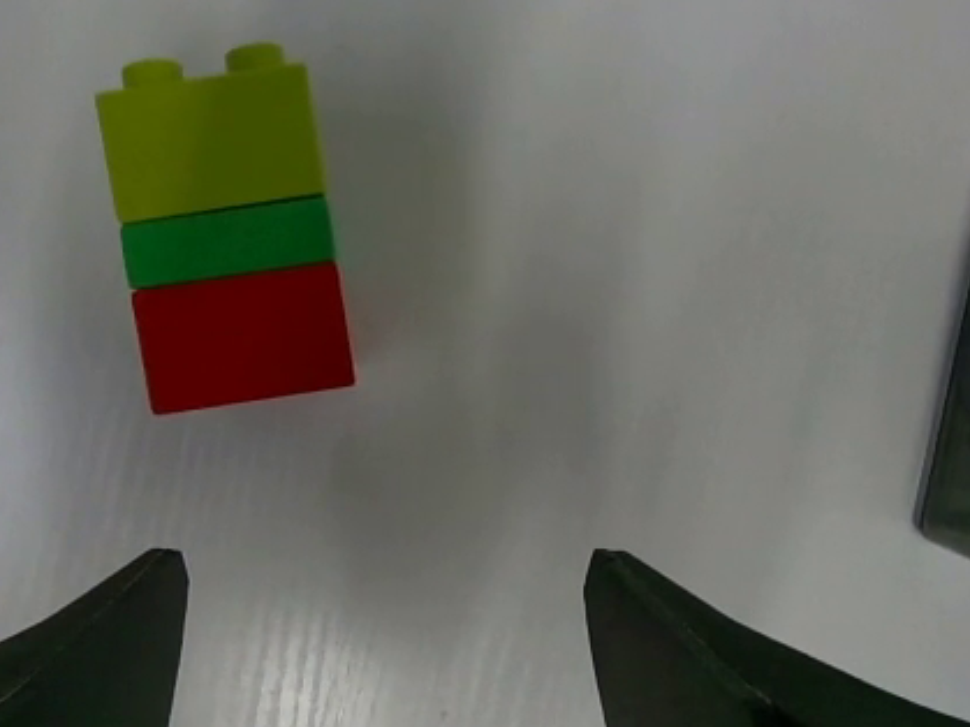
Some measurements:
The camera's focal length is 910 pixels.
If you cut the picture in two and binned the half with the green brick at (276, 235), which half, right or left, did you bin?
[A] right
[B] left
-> [B]
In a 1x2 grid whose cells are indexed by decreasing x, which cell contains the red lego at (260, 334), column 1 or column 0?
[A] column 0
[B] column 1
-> [B]
